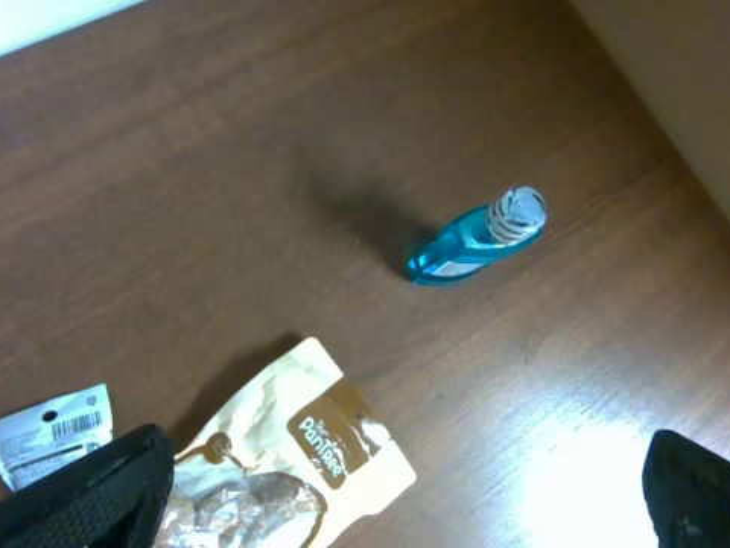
(1) Which appears later when sweeping across the photo from right to left, the blue bottle at (499, 227) or the barcode at (78, 425)?
Solution: the barcode
(2) In the camera image, if the gripper moves a little to the left, is it moving toward or away from the cream packet at (291, 466)?
Solution: toward
(3) If an outpainting tool extended the scene outward past the barcode at (78, 425), away from the cream packet at (291, 466), which border would grow, left or right?
Solution: left
